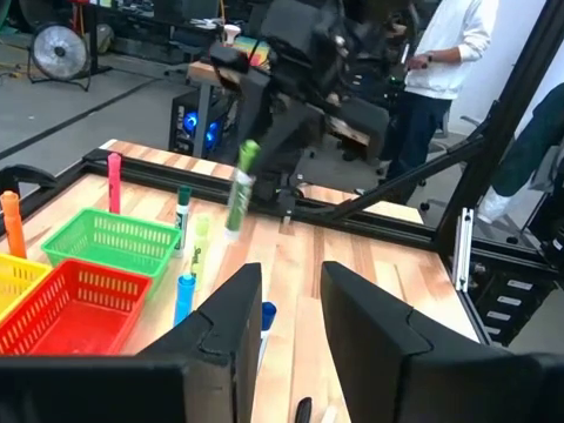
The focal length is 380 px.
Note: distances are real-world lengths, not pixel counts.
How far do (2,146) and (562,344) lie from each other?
3.47 metres

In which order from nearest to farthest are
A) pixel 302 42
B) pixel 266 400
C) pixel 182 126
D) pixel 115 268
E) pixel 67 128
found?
1. pixel 302 42
2. pixel 266 400
3. pixel 115 268
4. pixel 182 126
5. pixel 67 128

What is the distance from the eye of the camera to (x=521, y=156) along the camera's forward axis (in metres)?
2.16

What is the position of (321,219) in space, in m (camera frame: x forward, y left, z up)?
(0.760, -0.076, -0.015)

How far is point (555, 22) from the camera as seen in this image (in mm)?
563

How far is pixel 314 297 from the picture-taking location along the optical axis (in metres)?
0.57

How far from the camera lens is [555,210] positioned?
7.827 ft

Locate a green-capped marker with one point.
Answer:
(237, 193)

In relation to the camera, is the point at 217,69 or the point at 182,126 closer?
the point at 217,69

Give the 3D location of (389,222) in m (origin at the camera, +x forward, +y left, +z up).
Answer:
(0.796, -0.219, -0.023)

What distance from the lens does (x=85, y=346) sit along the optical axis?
0.41 meters

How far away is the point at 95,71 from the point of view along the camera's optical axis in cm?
429.9

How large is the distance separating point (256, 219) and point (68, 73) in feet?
12.63

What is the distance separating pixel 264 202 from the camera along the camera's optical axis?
2.460ft

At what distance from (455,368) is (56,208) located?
703 mm

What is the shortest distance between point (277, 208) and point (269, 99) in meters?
0.40

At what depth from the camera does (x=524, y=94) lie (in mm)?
612

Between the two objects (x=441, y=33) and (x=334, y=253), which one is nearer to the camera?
(x=334, y=253)

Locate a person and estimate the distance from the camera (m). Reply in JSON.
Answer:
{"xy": [445, 47], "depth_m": 1.927}
